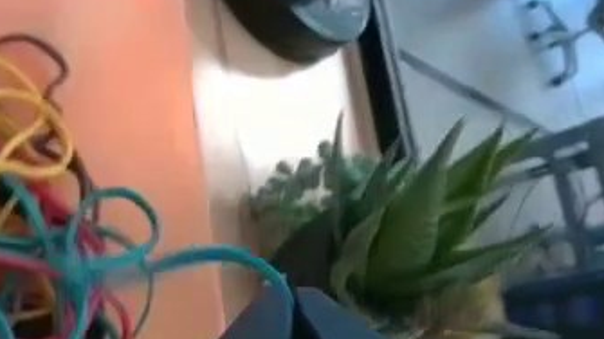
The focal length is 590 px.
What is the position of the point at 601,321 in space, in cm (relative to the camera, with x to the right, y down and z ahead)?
(114.1, 58.8, 231.2)

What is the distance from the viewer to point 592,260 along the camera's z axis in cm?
282.6

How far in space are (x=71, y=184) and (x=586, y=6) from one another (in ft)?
14.325

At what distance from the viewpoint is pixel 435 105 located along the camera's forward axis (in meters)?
2.678

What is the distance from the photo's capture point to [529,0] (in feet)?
13.648

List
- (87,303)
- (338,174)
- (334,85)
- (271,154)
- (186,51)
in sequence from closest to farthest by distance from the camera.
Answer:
(87,303) → (186,51) → (338,174) → (271,154) → (334,85)

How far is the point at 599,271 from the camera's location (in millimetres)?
2457

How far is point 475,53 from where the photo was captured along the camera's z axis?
3.281m

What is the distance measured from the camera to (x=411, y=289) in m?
0.211

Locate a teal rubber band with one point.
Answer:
(146,251)

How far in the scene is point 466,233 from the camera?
20.9cm

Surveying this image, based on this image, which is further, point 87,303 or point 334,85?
point 334,85

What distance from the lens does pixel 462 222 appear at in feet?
0.680

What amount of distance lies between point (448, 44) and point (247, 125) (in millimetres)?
2881

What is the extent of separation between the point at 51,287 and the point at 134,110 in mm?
74

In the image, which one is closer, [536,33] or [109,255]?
[109,255]

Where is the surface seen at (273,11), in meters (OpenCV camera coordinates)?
(-0.016, -0.083, 0.320)

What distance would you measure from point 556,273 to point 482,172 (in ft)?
9.446
